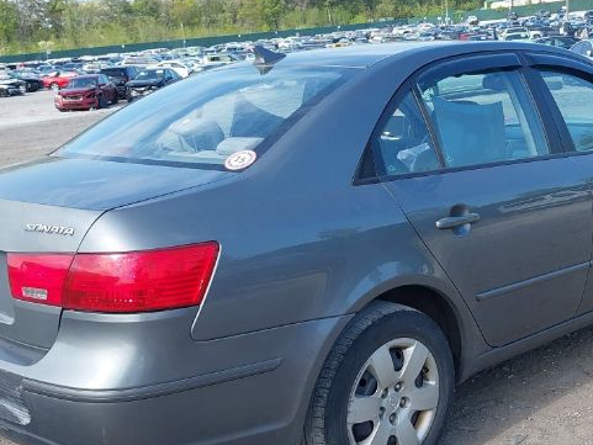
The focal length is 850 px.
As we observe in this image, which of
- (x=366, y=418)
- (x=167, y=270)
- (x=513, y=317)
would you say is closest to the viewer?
(x=167, y=270)

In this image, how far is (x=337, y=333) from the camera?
3031 millimetres

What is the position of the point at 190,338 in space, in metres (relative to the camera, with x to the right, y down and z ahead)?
(-0.34, 0.37, 2.72)

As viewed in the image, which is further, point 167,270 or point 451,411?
point 451,411

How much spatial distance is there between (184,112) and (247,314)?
135cm

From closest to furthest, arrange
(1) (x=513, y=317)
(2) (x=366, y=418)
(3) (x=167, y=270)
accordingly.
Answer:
1. (3) (x=167, y=270)
2. (2) (x=366, y=418)
3. (1) (x=513, y=317)

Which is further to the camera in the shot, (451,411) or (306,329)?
(451,411)

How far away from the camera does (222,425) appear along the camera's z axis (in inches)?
112

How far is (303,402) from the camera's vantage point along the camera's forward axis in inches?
118

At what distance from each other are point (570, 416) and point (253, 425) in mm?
1753

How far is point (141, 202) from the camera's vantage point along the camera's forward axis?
282cm

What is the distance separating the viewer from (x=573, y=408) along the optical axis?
3.99 metres

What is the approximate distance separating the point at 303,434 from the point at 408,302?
749 mm

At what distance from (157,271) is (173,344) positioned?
237 mm

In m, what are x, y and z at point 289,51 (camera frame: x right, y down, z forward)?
(-0.04, -0.89, 4.51)

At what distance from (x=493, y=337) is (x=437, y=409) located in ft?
1.54

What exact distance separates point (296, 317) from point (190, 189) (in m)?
0.57

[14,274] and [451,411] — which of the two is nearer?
[14,274]

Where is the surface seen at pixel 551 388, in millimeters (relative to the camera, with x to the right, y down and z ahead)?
(1292, 842, 4237)

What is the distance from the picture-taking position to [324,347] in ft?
9.83

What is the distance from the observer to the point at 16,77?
53.6 m

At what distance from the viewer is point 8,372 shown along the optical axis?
2907 mm

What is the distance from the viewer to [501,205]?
364 centimetres
